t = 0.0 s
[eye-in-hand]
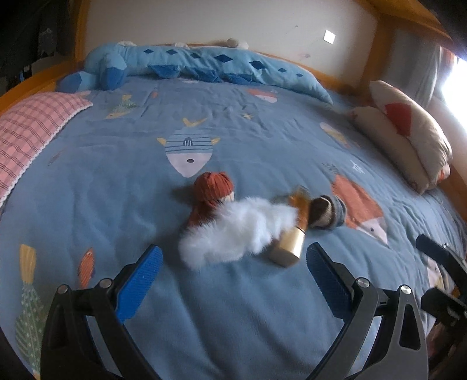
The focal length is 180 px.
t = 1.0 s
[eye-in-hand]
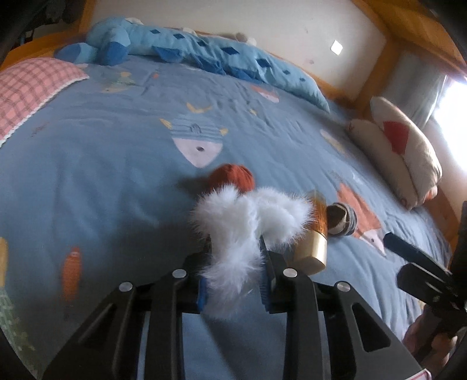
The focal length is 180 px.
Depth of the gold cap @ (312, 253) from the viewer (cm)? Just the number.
15.3

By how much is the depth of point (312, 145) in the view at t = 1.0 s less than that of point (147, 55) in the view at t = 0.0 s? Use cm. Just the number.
13.3

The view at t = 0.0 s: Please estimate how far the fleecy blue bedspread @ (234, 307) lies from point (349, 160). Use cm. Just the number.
45.7

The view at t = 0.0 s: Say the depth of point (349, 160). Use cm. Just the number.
41.0

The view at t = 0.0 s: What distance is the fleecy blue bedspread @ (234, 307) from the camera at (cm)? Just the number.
14.5

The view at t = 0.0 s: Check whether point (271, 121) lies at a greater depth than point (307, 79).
nope

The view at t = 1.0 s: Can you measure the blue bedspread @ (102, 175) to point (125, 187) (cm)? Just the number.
3.5

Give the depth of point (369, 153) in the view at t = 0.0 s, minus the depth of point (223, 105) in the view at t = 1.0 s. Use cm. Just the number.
10.3

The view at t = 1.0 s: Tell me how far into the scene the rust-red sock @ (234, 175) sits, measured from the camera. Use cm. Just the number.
16.6

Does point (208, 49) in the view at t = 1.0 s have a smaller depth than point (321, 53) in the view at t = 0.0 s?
yep

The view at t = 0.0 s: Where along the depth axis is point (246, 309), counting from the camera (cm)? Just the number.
14.5

